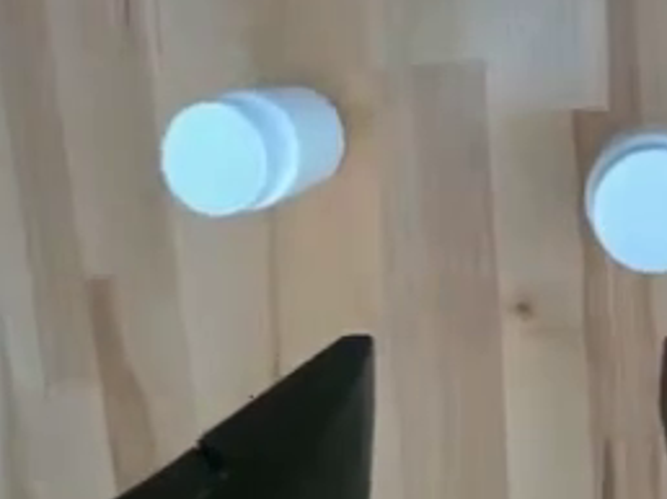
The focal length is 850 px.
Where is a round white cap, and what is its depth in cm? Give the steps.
Pixel: (652, 192)
Endpoints: (654, 143), (654, 272)
Size in the image = 272 - 143 = 129 px
Real size ≈ 3.6 cm
Depth = focal length × real size / size in the image = 850 × 3.6 / 129 = 23.7 cm
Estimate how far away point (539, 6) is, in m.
0.302
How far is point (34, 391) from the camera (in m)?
0.378
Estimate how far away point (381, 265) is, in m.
0.333
